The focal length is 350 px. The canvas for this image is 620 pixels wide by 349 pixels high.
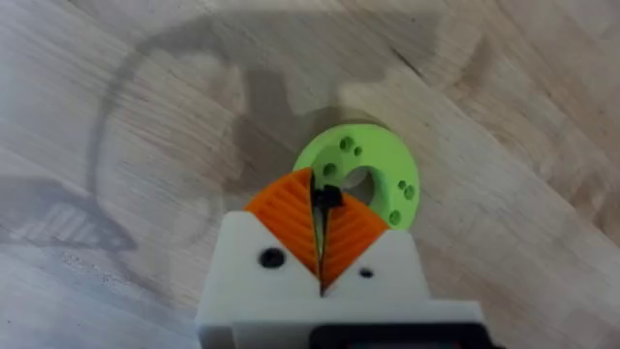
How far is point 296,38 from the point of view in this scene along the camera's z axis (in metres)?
0.214

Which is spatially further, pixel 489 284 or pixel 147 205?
pixel 489 284

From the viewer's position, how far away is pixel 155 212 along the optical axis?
22.9 cm

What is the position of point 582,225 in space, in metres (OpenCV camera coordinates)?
(0.226, 0.047, 0.297)

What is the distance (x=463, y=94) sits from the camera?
0.799 ft

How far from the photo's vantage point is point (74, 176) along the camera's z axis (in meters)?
0.214

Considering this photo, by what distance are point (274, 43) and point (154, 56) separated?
69mm

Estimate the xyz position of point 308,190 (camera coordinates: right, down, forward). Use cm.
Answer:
(-0.3, 1.1, 18.2)

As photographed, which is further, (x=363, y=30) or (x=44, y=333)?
(x=44, y=333)

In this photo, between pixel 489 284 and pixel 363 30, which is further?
pixel 489 284

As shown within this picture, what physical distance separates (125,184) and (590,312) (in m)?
0.411

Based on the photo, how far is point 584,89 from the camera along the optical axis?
0.259 meters

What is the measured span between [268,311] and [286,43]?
15.9 centimetres

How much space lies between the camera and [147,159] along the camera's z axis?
0.717 ft

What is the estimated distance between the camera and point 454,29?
0.752 feet

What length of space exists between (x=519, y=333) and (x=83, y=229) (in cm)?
36.5

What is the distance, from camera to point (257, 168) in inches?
9.16
